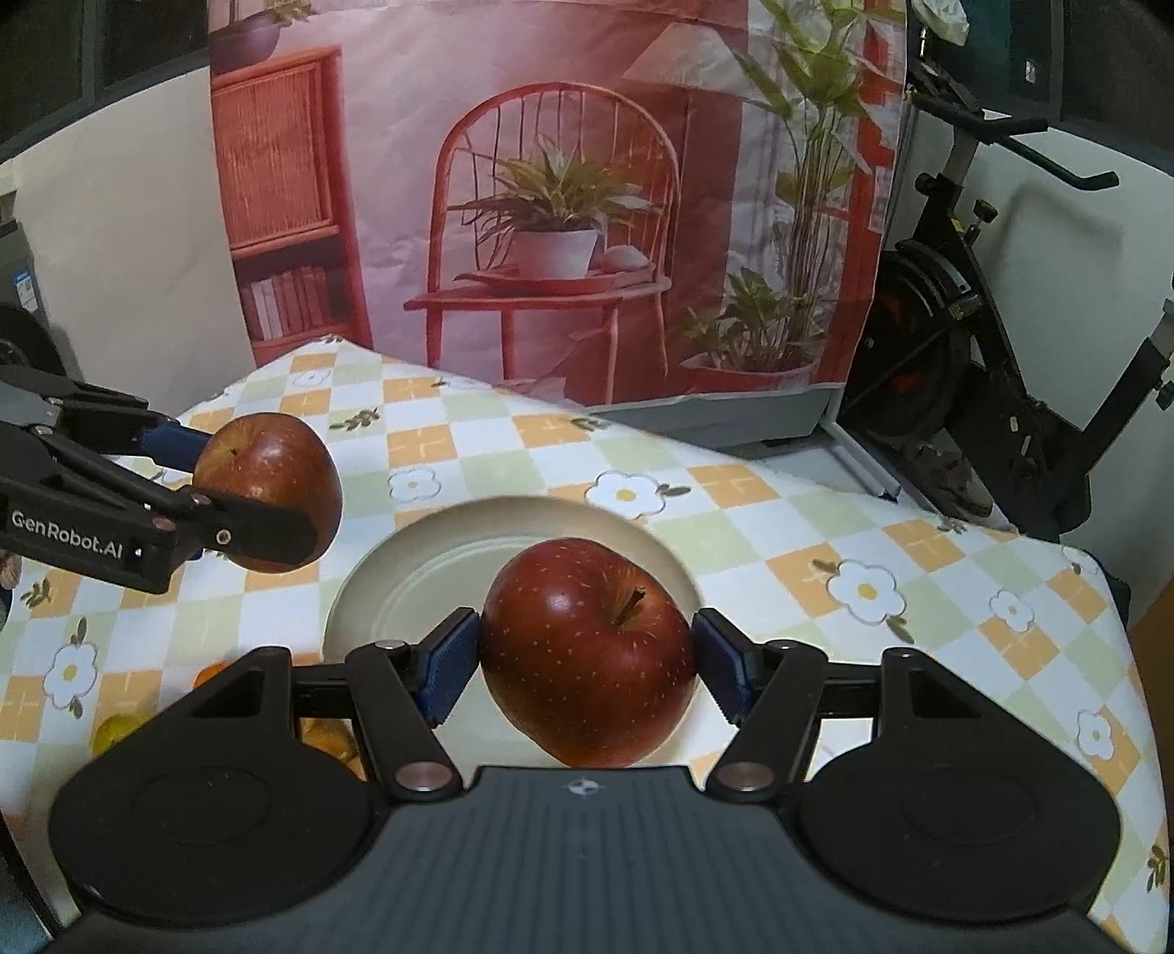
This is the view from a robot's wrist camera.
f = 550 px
Query: Determine whether the apple @ [585, 643] is narrower than 3 centimeters. Yes or no?
Result: No.
Query: Of the apple @ [585, 643] and the beige plate @ [442, 564], which sits deeper in the scene?
Result: beige plate
Query: How far does the beige plate @ [442, 564] sit from the apple @ [585, 643], in centimeters? Leave out the unit.
Result: 21.8
